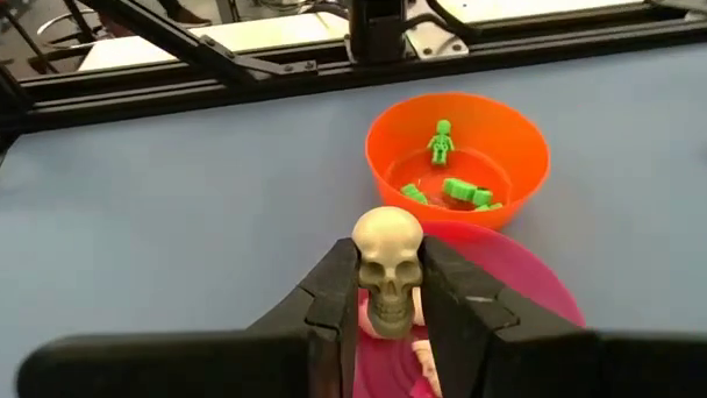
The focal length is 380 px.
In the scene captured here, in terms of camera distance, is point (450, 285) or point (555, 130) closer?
point (450, 285)

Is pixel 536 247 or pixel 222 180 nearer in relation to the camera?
pixel 536 247

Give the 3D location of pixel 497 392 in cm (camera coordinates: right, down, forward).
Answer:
(2.3, 3.2, 6.1)

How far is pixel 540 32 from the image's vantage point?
41.3cm

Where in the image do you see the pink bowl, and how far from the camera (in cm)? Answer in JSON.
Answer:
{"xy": [526, 272], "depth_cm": 20.1}

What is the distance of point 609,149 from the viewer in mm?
301

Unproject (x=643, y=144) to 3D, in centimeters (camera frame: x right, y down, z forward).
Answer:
(23.5, -4.4, 30.3)

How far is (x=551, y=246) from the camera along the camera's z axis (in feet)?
0.80

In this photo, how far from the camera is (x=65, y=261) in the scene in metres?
0.26

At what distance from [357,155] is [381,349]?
16.4 centimetres

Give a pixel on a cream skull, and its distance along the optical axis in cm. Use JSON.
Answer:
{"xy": [387, 257], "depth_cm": 9.6}

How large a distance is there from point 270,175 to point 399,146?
106mm

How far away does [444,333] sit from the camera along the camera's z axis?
8.3 centimetres

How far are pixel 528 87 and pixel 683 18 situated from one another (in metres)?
0.23

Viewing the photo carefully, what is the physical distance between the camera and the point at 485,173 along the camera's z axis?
28.4 centimetres

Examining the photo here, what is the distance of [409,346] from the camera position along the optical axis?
199 mm

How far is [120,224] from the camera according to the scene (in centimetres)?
28.1

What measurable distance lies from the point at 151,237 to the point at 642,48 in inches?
19.88

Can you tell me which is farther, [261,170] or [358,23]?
[358,23]

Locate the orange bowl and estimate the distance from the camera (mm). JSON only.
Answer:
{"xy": [458, 154], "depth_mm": 296}
